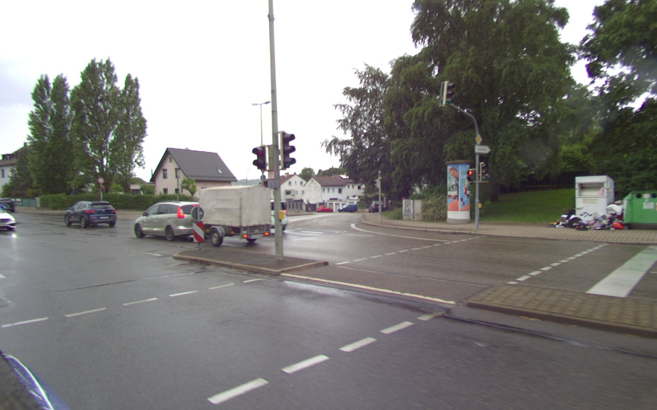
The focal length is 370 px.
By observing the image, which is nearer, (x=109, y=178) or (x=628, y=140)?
(x=628, y=140)

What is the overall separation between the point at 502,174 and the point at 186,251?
1651 centimetres

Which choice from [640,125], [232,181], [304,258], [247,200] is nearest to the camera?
[304,258]

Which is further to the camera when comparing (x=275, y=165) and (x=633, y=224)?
(x=633, y=224)

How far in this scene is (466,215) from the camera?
66.1 feet

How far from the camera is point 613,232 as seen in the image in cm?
1488

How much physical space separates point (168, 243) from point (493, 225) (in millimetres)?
15887

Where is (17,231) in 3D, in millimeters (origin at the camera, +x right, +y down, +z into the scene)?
(-17781, 1462, 21077)

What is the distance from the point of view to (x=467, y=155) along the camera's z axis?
20591mm

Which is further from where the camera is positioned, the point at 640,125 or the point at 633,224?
the point at 640,125

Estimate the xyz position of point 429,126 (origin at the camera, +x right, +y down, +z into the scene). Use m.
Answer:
(5.82, -4.41, 21.14)

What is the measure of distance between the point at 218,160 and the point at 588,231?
5508 centimetres

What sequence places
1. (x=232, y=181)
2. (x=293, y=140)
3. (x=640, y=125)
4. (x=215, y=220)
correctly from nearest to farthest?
(x=293, y=140)
(x=215, y=220)
(x=640, y=125)
(x=232, y=181)

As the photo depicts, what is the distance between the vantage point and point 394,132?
29924 millimetres

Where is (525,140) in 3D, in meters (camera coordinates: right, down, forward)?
(10.85, -3.44, 20.21)

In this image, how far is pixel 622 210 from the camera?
50.3 feet

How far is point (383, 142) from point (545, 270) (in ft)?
96.0

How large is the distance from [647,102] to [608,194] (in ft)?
27.0

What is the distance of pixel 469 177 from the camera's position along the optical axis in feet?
66.1

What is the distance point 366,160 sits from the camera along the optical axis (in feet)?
121

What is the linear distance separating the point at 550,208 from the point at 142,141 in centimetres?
4201

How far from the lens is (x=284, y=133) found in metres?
8.41

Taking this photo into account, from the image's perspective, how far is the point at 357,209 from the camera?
61.5m
